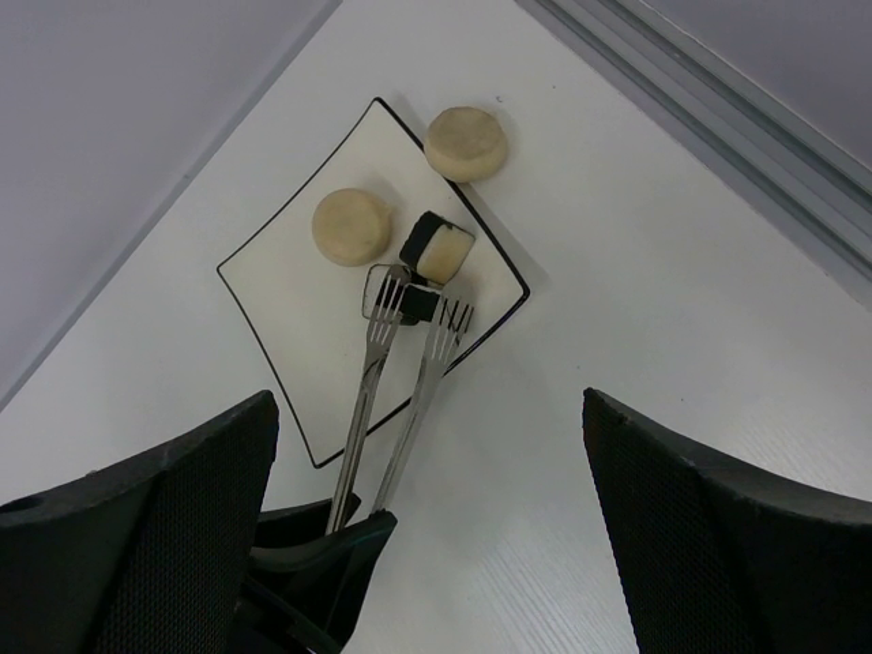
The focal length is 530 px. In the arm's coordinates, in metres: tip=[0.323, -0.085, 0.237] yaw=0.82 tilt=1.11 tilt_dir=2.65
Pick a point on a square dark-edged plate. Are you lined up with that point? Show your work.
Square dark-edged plate: pixel (297, 300)
Going straight down, the gripper lands at: (586, 415)
Error right in the image ~ -0.239 m
Error up in the image ~ 0.101 m
Image right, in the arm's axes = (cos(yaw), sin(yaw)) = (cos(0.82), sin(0.82)) = (0.682, 0.731)
Image up, in the arm's axes = (-sin(yaw), cos(yaw)) = (-0.731, 0.682)
Move = error right * image right + error up * image up = -0.239 * (0.682, 0.731) + 0.101 * (-0.731, 0.682) = (-0.237, -0.106) m
New position = tip + move = (0.323, -0.085) + (-0.237, -0.106) = (0.086, -0.191) m
Length of the move = sqrt((-0.237)**2 + (-0.106)**2) = 0.260 m
Lined up (within 0.02 m)? 0.260 >= 0.02, so no
